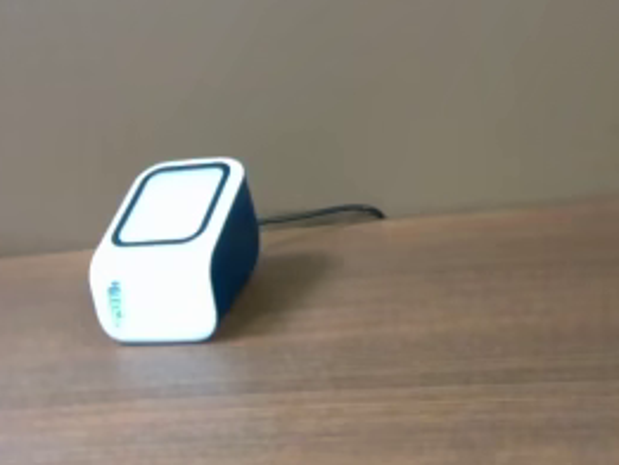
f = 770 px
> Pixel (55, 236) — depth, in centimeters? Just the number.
73.3
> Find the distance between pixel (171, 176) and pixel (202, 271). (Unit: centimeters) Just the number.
10.6
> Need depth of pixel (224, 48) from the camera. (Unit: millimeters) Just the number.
613
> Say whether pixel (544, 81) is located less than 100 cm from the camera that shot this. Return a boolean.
True
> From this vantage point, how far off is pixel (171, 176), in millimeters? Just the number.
581
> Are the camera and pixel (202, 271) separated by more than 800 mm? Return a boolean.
False
